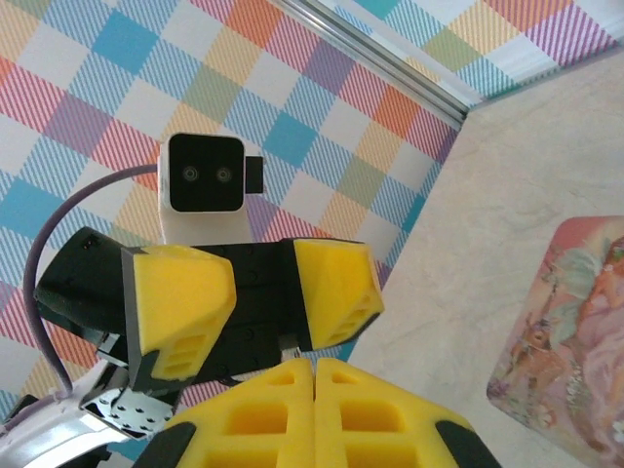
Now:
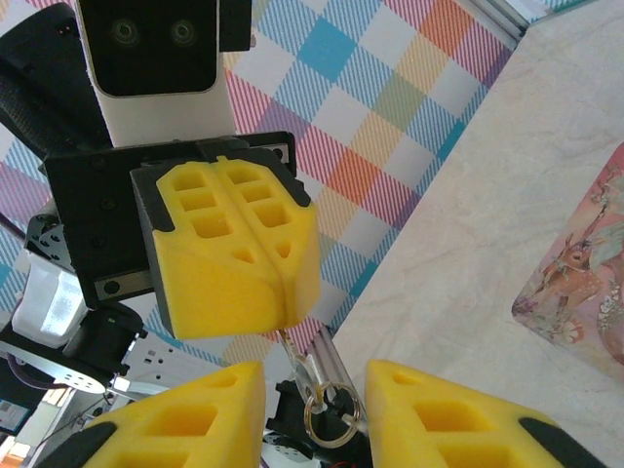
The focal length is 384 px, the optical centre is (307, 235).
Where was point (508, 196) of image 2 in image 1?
[471, 268]
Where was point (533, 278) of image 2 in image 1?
[502, 358]
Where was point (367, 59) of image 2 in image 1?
[328, 146]
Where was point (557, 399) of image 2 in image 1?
out of view
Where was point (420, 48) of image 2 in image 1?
[376, 133]
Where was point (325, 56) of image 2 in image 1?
[288, 145]
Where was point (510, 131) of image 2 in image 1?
[465, 205]
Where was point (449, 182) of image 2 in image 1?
[416, 255]
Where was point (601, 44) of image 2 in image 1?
[530, 129]
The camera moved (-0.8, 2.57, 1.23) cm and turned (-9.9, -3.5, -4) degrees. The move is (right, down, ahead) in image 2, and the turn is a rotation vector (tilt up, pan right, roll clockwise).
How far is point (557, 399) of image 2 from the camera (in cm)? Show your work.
Match in image 1: out of view, so can't triangulate
Estimated depth ≈ 34.2 cm
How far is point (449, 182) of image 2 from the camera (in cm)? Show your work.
Match in image 1: (416, 255)
Lens distortion: small
Without the rotation = (416, 255) rotated by (9.9, 3.5, 4) degrees = (443, 197)
Parallax in y = 197 - 182 = 15 px
Pixels from centre = 197 - 235 = -38 px
Depth = (focal length × move down - pixels from centre × move ahead) / parallax = (384 × 2.57 - (-38) × 1.23) / 15 = (986.88 - (-46.74)) / 15 = 1033.62 / 15 = 68.9 cm
